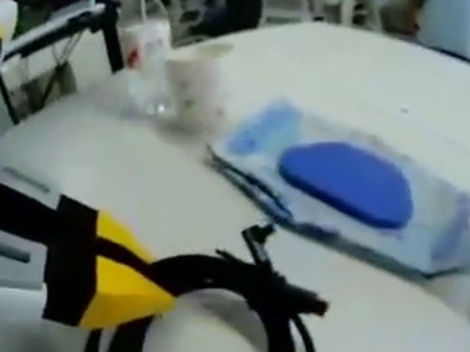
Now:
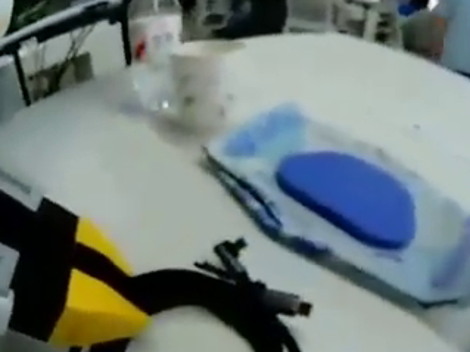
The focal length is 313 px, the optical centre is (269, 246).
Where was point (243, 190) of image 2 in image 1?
[252, 185]
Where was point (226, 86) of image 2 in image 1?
[222, 87]
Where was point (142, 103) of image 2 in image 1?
[138, 108]
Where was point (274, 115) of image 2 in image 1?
[270, 112]
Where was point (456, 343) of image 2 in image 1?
[458, 308]
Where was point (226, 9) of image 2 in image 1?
[200, 5]
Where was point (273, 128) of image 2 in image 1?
[270, 124]
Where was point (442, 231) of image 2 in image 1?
[438, 209]
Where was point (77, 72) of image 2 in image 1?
[62, 85]
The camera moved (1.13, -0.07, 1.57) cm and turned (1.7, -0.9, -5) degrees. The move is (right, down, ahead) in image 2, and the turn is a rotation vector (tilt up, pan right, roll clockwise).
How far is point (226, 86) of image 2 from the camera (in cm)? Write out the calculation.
In image 1: (222, 87)
Lens distortion: too large to triangulate
Depth by eye ≈ 24.9 cm
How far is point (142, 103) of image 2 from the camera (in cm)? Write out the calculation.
In image 1: (138, 108)
Lens distortion: too large to triangulate
Depth by eye ≈ 32.5 cm
